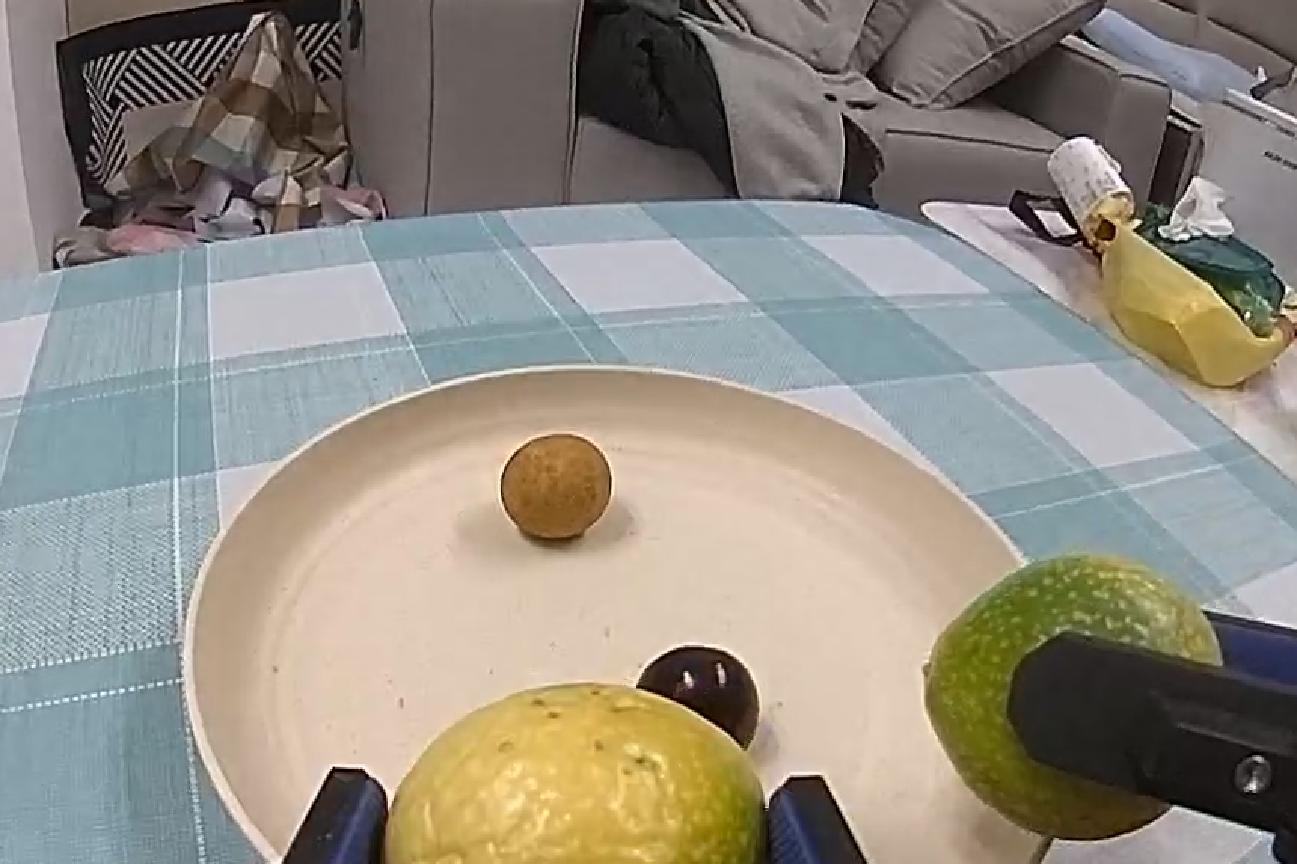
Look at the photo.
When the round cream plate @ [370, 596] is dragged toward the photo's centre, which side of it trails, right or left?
left

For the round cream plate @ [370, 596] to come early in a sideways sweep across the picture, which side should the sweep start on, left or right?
left

